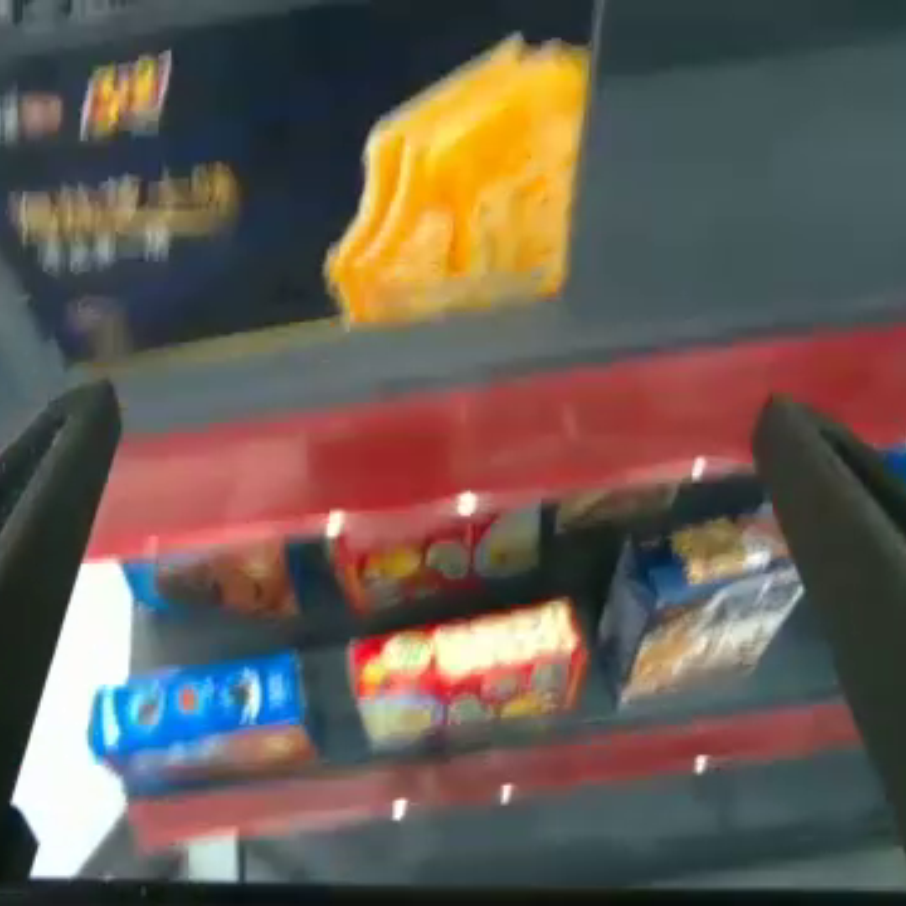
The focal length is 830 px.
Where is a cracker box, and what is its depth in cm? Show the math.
Pixel: (446, 678)
Endpoints: (356, 696), (586, 650)
Apparent size = √((586 - 356)² + (696 - 650)²) = 235 px
Real size ≈ 14.0 cm
Depth = focal length · real size / apparent size = 830 · 14.0 / 235 = 49.4 cm
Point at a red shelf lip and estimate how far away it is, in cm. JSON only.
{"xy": [590, 426], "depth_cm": 24.3}
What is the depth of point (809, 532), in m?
0.111
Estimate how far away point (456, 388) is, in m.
0.235
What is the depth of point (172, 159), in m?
0.195
